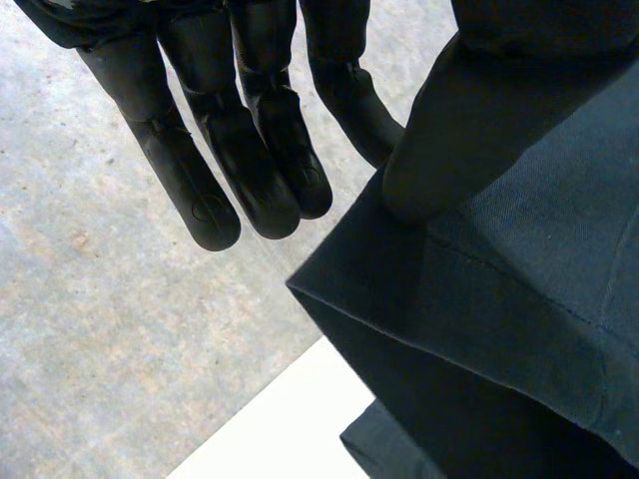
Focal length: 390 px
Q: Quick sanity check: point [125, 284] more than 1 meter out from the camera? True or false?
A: false
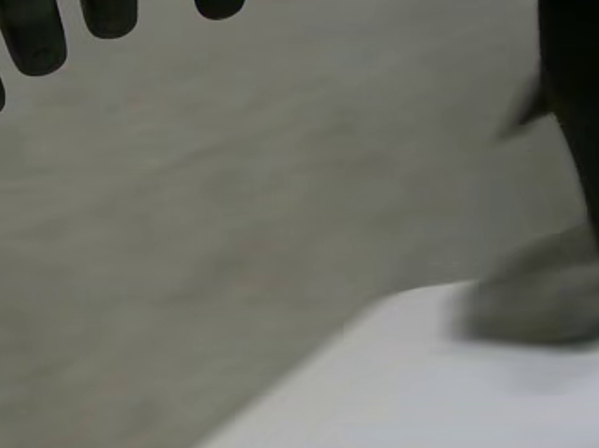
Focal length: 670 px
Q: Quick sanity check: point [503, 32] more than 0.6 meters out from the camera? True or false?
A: true
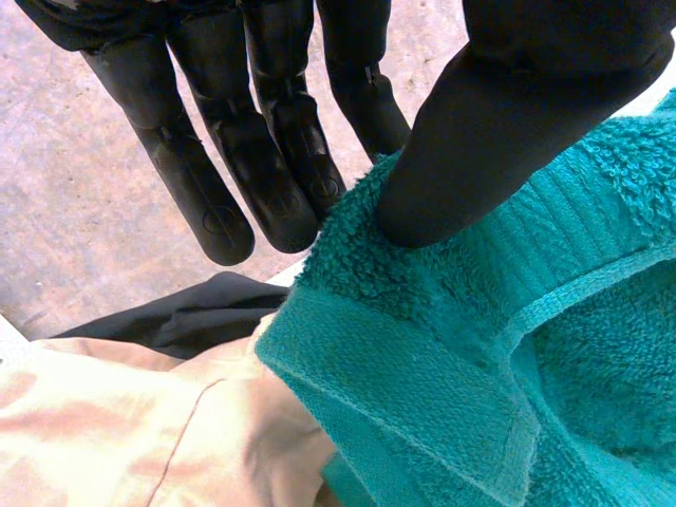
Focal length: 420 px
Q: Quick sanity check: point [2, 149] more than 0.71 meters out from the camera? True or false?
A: false
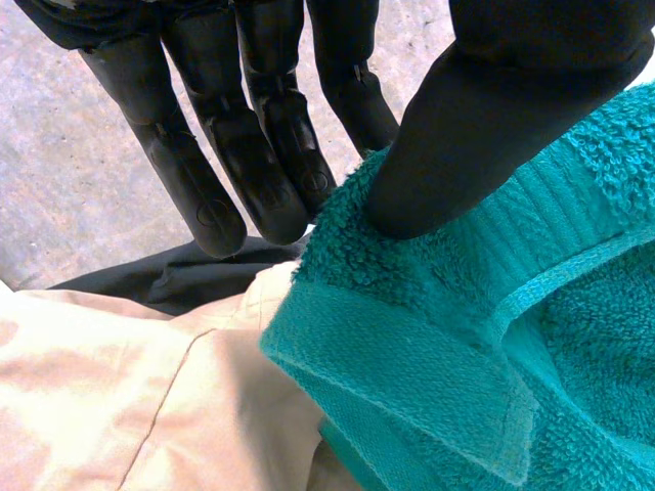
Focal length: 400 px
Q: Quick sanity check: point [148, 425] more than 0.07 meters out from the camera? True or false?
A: true
